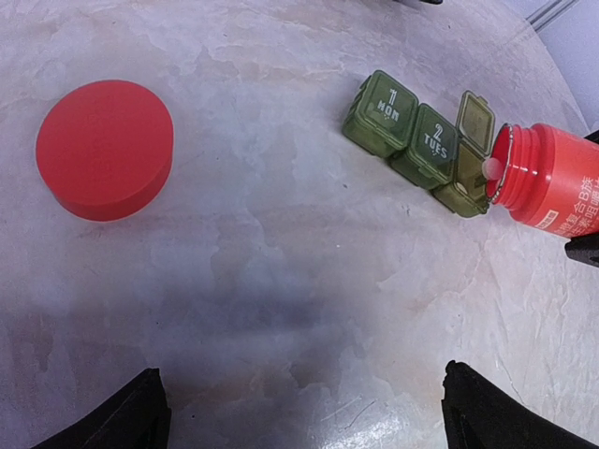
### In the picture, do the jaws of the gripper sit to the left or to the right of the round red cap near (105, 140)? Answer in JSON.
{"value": "right"}

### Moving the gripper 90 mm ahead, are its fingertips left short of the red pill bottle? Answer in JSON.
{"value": false}

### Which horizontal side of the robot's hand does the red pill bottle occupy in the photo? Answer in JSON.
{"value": "right"}

